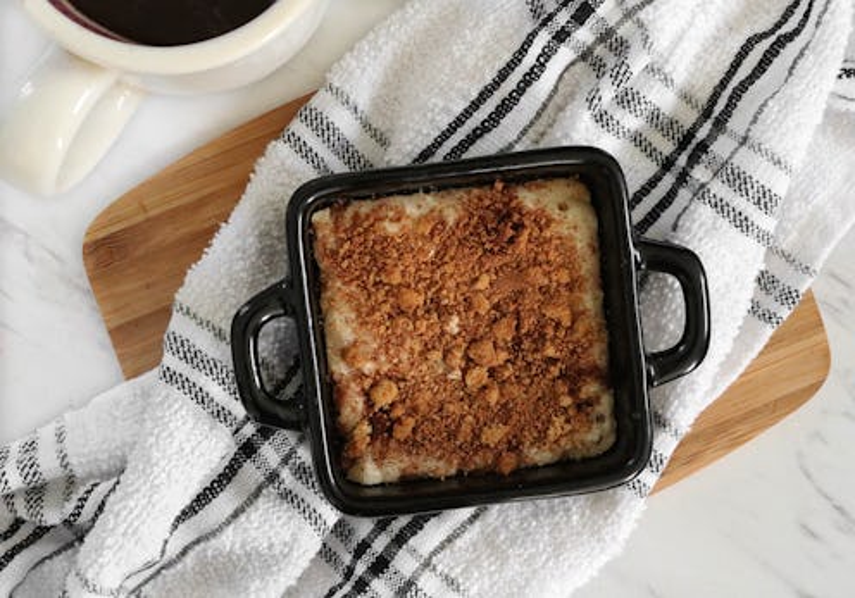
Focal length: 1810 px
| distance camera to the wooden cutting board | 24.8in |
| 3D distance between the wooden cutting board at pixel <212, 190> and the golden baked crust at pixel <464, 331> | 4.2in |
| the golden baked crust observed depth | 23.3in |
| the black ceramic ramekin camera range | 23.3in |
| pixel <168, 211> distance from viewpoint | 24.8in |
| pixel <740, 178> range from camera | 24.2in |
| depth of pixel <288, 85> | 25.0in |
